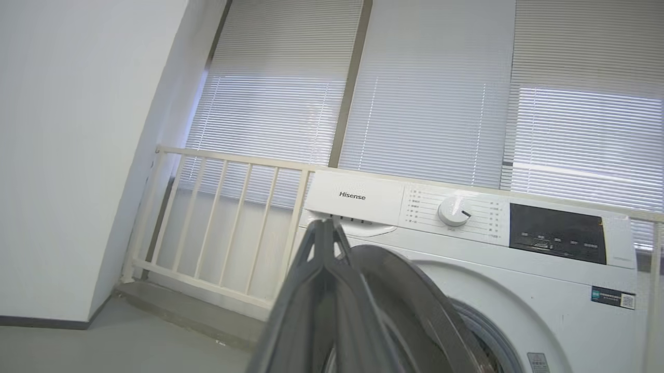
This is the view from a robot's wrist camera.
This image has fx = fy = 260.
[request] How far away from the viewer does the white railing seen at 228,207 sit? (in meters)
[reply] approximately 1.396m
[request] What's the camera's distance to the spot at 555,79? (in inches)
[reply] approximately 45.1in
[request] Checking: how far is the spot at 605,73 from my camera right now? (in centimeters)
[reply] approximately 109.4cm
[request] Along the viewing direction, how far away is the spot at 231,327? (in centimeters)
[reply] approximately 130.0cm
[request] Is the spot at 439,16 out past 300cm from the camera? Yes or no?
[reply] no
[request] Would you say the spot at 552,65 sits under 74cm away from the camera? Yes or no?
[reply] no
